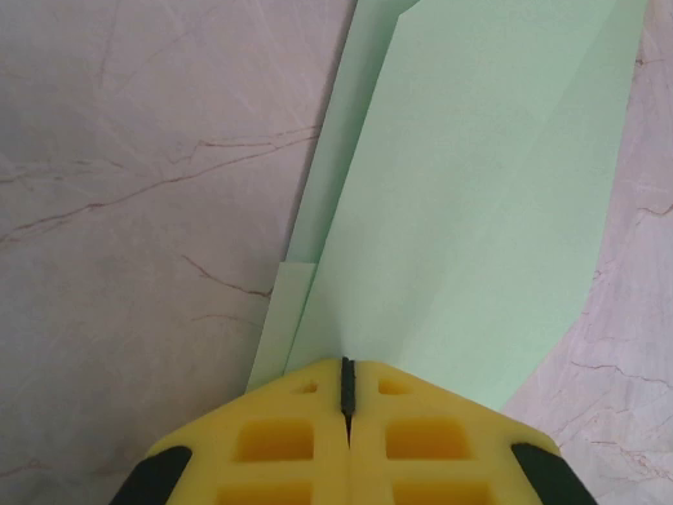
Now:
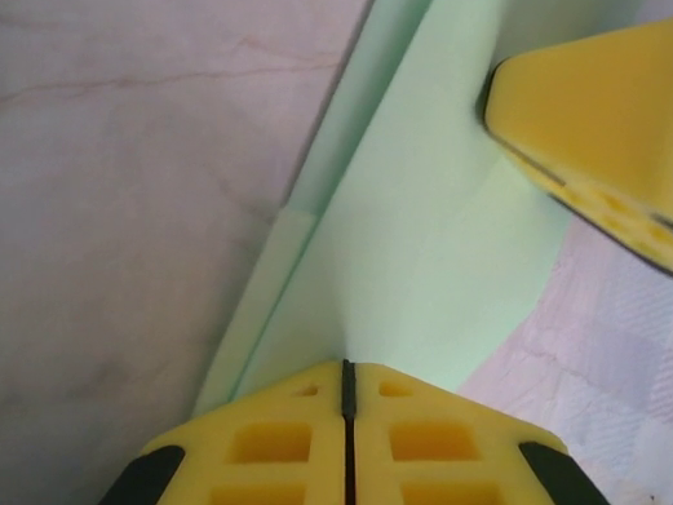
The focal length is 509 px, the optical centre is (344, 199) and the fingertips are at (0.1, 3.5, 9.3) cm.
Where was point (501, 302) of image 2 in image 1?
[542, 316]
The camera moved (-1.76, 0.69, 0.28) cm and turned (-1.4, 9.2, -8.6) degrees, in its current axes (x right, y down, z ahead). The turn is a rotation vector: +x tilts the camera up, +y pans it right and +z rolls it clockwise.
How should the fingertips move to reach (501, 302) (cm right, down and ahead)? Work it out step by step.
Match in image 1: (542, 316)
Lens distortion: small
Corrected for the turn = (542, 316) rotated by (1.4, -9.2, 8.6) degrees = (435, 319)
Disparity in x = 435 - 501 = -66 px
Pixels from centre = 435 - 344 = 91 px
Depth = (focal length × move right - pixels from centre × move ahead) / disparity = (509 × (-1.76) - 91 × 0.28) / (-66) = (-895.84 - 25.48) / (-66) = -921.32 / (-66) = 14.0 cm
Right of the camera = (x - centre x) × depth / focal length = (501 - 344) × 14.0 / 509 = 4.3 cm
Down from the camera = (y - centre y) × depth / focal length = (302 - 199) × 14.0 / 509 = 2.8 cm
From the fingertips = (right, down, depth) - fingertips = (4.3, 2.8, 14.0) - (0.1, 3.5, 9.3) = (4.2, -0.7, 4.7) cm
Between the fingers? no
